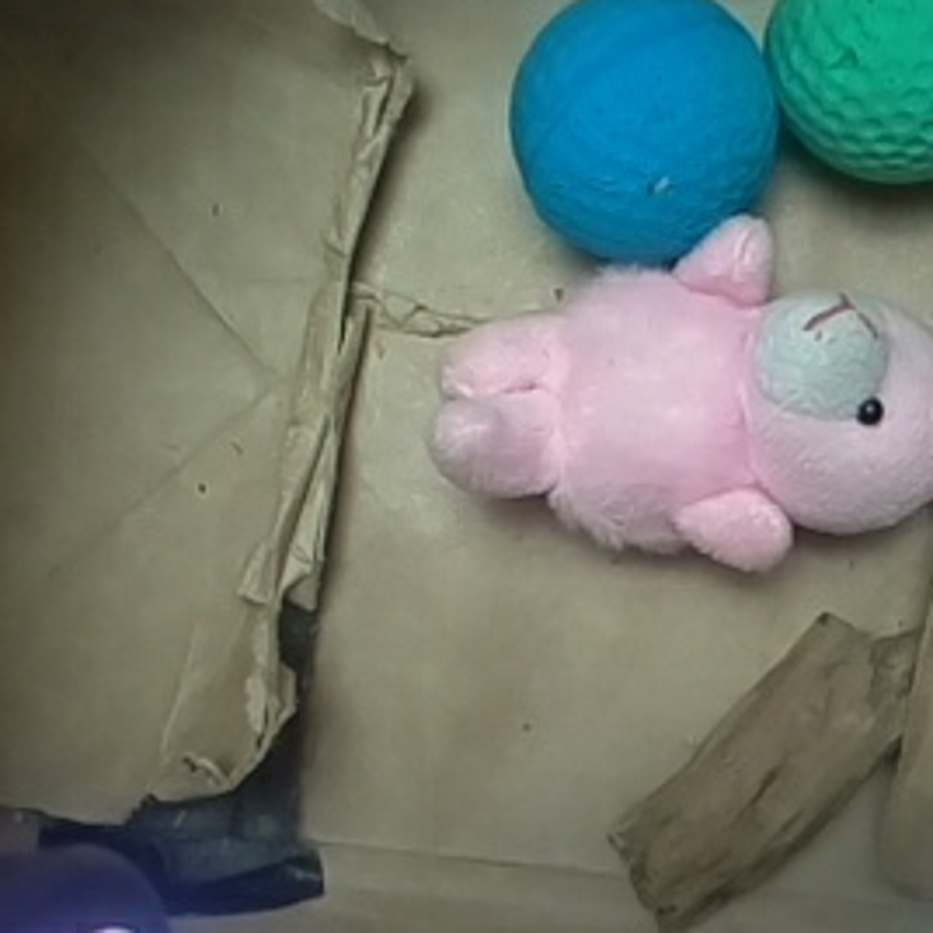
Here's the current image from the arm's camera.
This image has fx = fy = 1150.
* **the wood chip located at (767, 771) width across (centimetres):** 2.3
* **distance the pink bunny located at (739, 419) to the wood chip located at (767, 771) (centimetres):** 5.9
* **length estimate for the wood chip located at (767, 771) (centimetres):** 6.4
